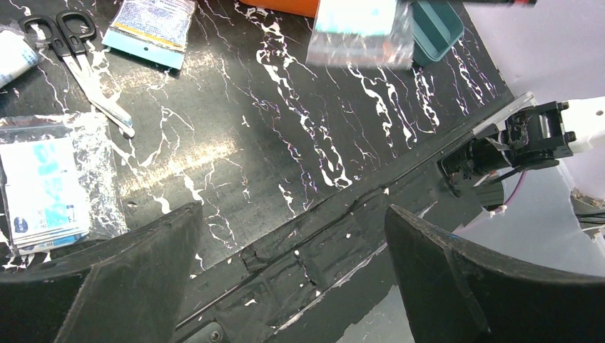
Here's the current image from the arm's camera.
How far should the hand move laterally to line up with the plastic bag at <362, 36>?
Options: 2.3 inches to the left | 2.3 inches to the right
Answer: 2.3 inches to the right
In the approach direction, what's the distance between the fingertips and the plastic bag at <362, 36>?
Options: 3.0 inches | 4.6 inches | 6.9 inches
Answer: 6.9 inches
